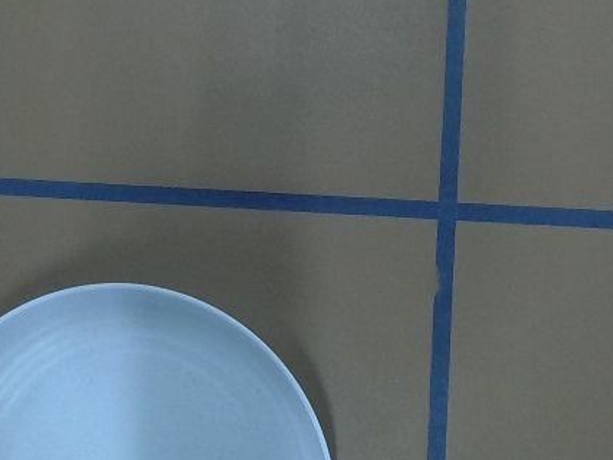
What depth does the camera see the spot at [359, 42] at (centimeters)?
around 37.4 cm
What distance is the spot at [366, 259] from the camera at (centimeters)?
around 37.4 cm
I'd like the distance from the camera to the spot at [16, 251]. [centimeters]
around 38.4 cm
